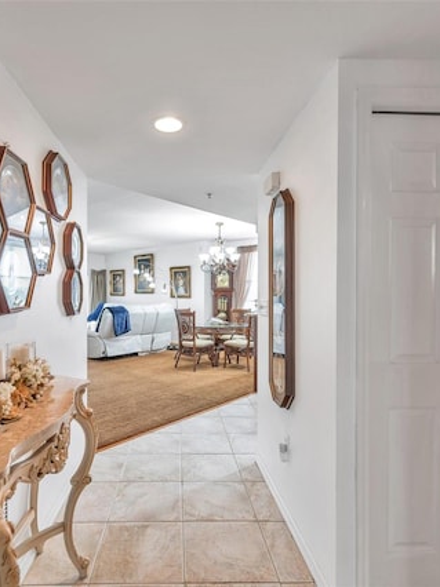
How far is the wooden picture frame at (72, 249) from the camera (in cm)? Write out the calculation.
Opposite edges: (73, 221), (73, 269)
Real size: about 30.2 cm
Apparent size = 269 - 221 = 48 px
Focal length: about 330 px
Depth = focal length * real size / apparent size = 330 * 30.2 / 48 = 207.6 cm
